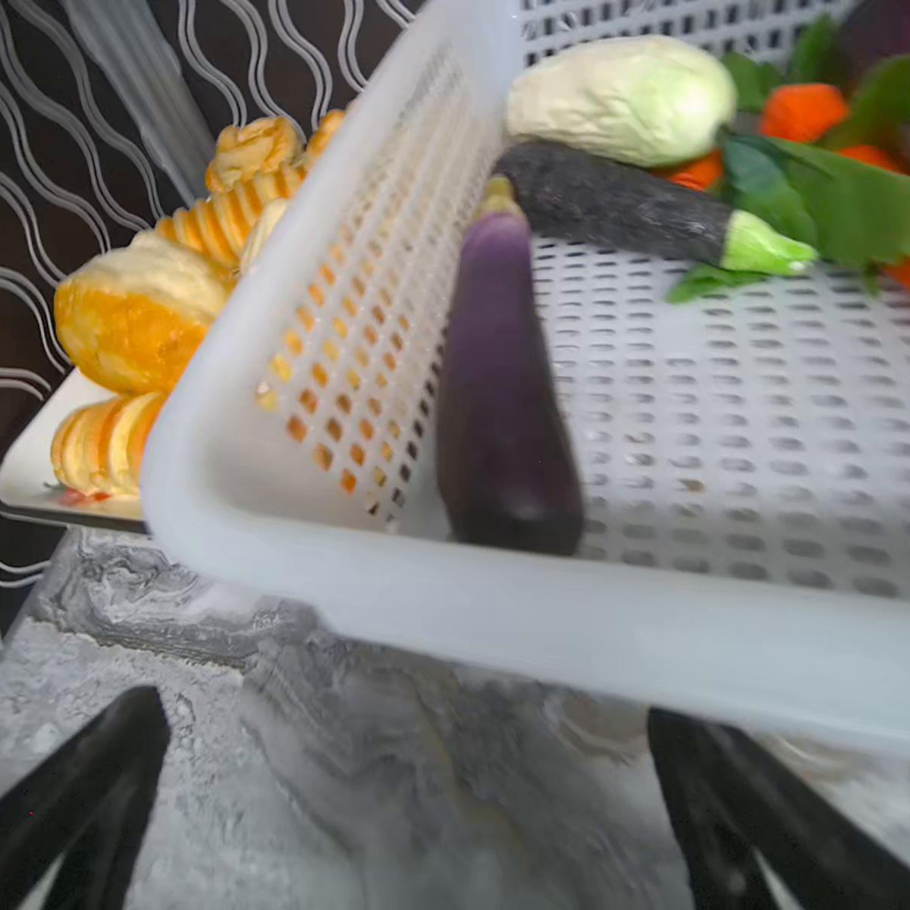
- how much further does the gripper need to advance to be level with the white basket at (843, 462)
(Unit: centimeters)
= 8.4
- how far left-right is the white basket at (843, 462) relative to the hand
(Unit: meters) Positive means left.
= -0.148
